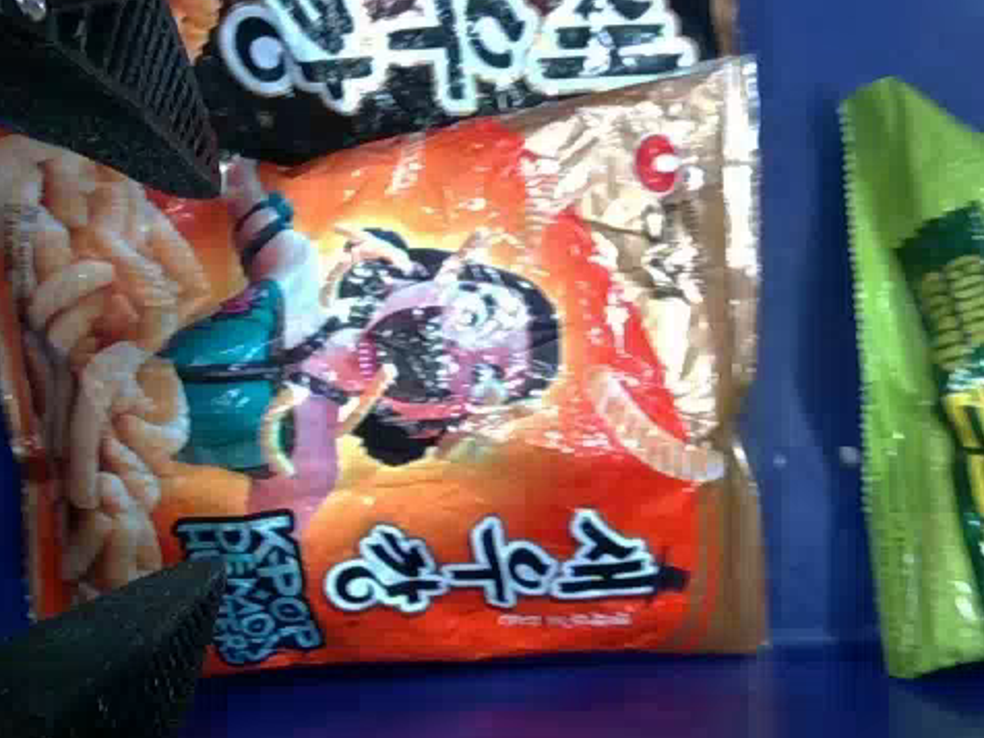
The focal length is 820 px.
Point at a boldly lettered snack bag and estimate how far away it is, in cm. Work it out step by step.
Position in the image: (422, 379)
Endpoints: (6, 411), (752, 355)
Apparent span = sqrt((752 - 6)^2 + (411 - 355)^2) = 748 px
True span: about 21.0 cm
Depth = focal length * true span / apparent span = 820 * 21.0 / 748 = 23.0 cm
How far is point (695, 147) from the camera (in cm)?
21.8
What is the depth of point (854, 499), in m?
0.254
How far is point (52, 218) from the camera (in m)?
0.217
